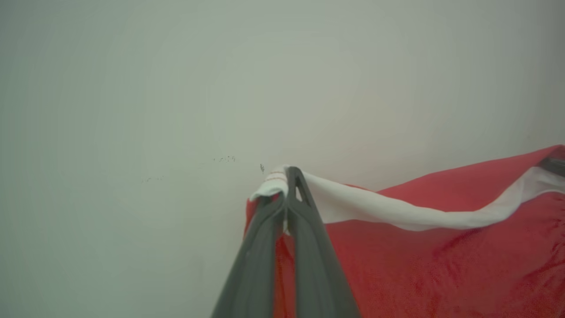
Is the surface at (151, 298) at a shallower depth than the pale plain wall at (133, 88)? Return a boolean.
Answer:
false
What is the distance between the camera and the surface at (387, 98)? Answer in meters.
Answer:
About 0.36m from the camera.
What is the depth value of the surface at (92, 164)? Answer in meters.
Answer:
Approximately 0.18m.
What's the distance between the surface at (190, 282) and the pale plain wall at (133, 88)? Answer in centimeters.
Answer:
Looks like 21cm.
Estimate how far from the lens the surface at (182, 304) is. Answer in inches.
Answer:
10in from the camera.
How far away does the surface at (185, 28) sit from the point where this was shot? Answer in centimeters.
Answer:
I'd say 17cm.
